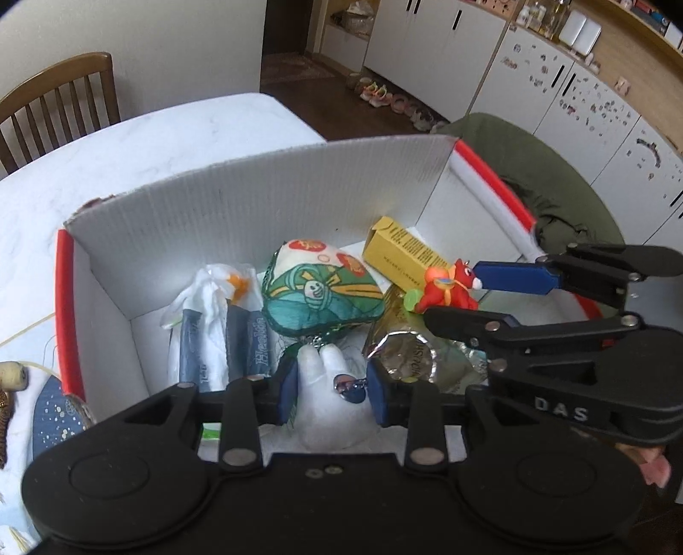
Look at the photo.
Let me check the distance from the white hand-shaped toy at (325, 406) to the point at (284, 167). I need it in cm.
13.5 centimetres
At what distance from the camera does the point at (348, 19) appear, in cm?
186.5 centimetres
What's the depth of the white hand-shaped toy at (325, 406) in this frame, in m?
0.139 metres
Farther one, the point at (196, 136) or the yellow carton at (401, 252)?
The point at (196, 136)
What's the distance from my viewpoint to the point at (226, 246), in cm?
20.8 centimetres
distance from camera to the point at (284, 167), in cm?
17.9 centimetres
